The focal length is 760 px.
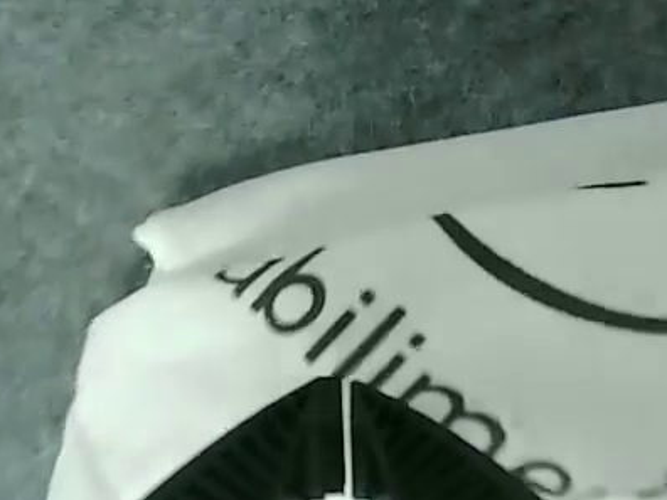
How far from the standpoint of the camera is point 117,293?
19.8cm

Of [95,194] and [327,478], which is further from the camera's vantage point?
[95,194]

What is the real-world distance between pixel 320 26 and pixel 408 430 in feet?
0.327

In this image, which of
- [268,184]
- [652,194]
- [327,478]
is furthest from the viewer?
[268,184]

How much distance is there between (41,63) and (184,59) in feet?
0.122

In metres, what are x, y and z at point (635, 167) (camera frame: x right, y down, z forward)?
(0.063, -0.017, 0.156)

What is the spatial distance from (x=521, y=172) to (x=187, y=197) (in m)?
0.081

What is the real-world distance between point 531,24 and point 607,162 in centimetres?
3.4

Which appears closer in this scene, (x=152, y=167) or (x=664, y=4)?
(x=664, y=4)

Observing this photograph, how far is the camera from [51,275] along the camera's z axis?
20.2cm

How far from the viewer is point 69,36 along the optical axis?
19.1 centimetres

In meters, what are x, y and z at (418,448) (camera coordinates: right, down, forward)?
(0.013, 0.030, 0.113)

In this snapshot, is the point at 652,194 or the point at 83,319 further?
the point at 83,319

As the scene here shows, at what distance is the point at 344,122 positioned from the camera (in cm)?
17.8

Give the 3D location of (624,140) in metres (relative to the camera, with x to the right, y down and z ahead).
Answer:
(0.062, -0.024, 0.161)

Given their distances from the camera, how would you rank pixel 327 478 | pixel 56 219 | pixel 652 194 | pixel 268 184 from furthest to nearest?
pixel 56 219
pixel 268 184
pixel 652 194
pixel 327 478

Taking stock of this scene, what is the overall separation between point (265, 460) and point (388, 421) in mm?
22

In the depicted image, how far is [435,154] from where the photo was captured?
17.2 cm

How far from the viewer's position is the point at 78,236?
0.651 ft

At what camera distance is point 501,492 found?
10.0cm

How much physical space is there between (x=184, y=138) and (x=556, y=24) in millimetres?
90

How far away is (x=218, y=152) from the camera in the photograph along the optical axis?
18.6 centimetres

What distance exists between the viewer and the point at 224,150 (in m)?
0.186
